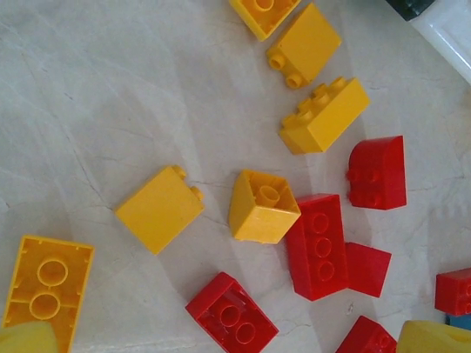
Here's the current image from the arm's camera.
Prompt: Quick one: is the red two-stud lego at (225, 312) under 7.1 centimeters wide? Write 1 for yes and 0 for no.
Response: 1

Prompt: Distance, the red two-stud lego at (225, 312) to the small red lego at (377, 160)?
Response: 13.8 centimeters.

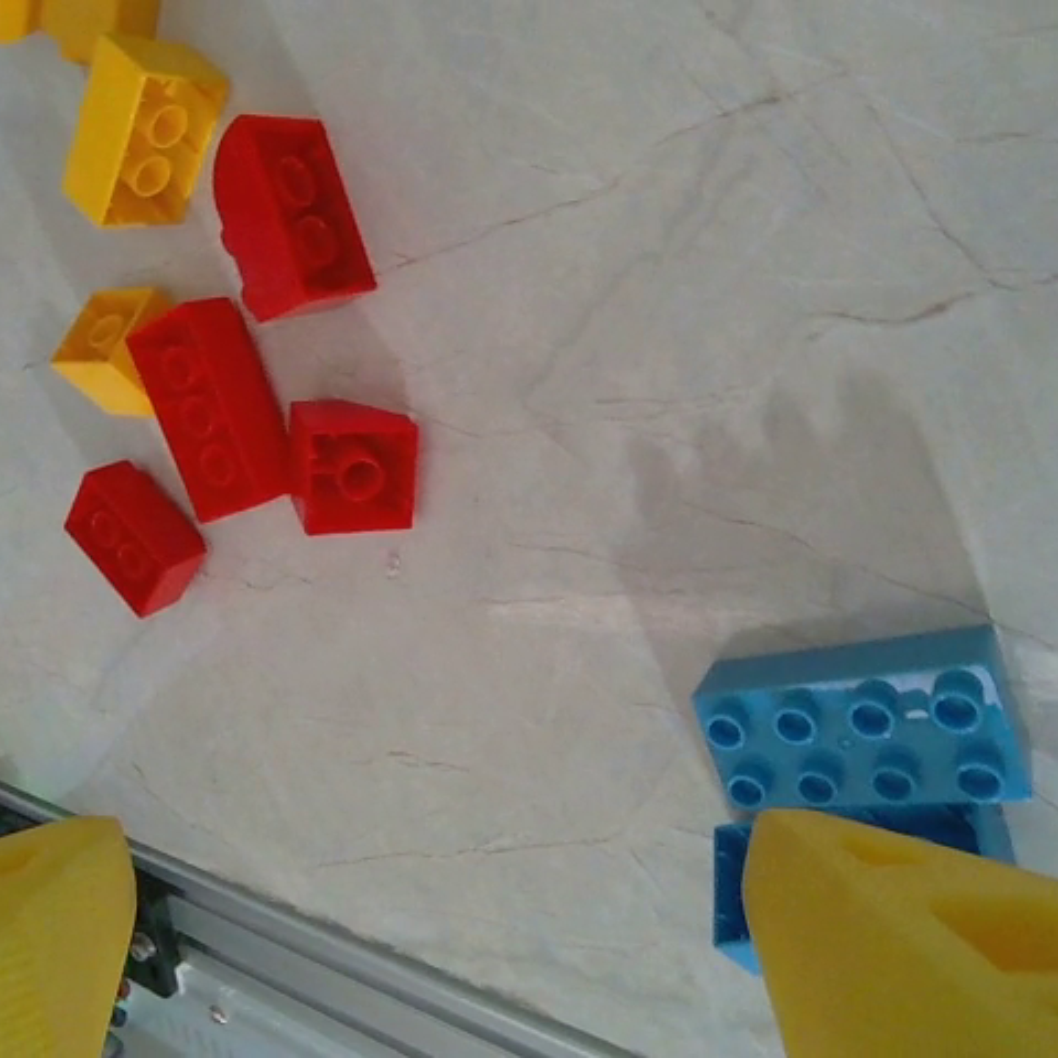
Prompt: Quick one: is the blue lego at (904, 721) under 7.7 centimeters wide? Write 1 for yes and 0 for no.
Response: 1

Prompt: Distance, the metal rail at (400, 1003) to the blue lego at (904, 721)?
Response: 24.6 centimeters.

